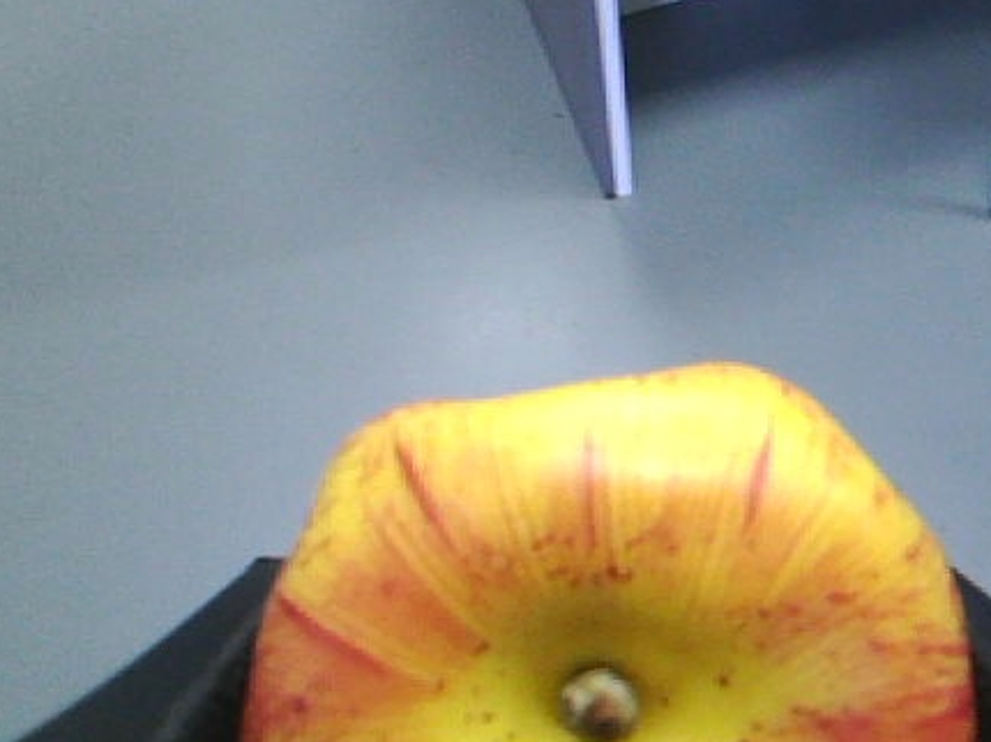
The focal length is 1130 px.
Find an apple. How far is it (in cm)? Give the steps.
Location: (609, 674)
Endpoints: (256, 656), (969, 656)
Apparent size = 969 - 256 = 713 px
Real size: about 5.6 cm
Depth = focal length * real size / apparent size = 1130 * 5.6 / 713 = 8.9 cm
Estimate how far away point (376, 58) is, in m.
1.628
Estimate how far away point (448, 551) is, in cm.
8.7
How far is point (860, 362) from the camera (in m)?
1.315
